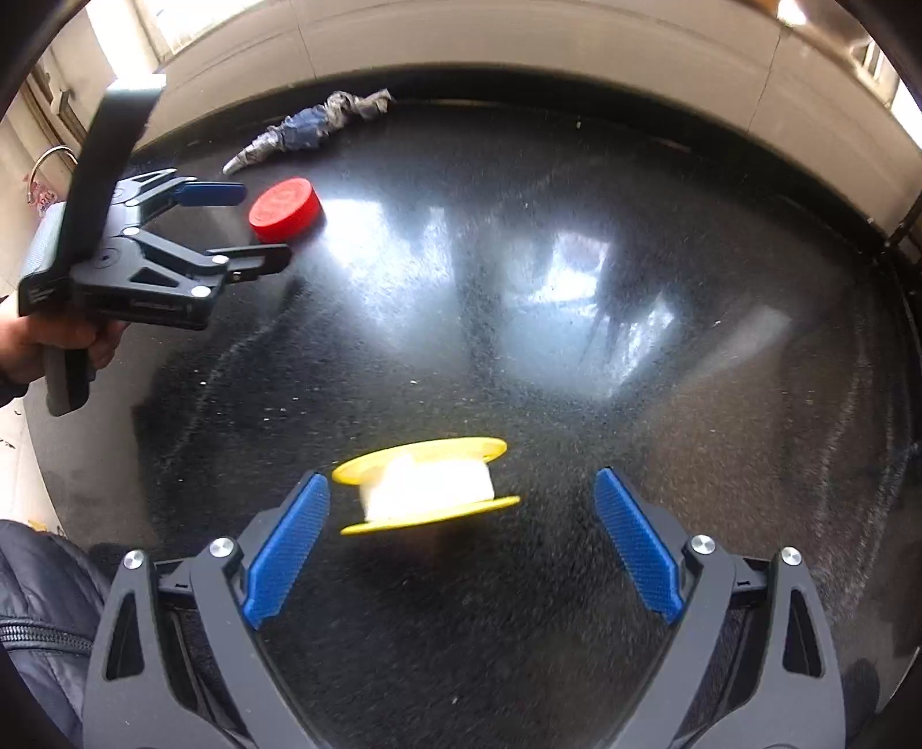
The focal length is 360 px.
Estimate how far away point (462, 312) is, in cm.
16.5
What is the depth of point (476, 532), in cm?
12.8
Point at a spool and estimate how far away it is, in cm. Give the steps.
Location: (439, 479)
Edge pixels: (418, 442), (431, 523)
Apparent size = √((431 − 418)² + (523 − 442)²) = 82 px
Real size ≈ 2.4 cm
Distance = focal length × real size ÷ apparent size = 360 × 2.4 ÷ 82 = 10.5 cm
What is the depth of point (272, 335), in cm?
17.1
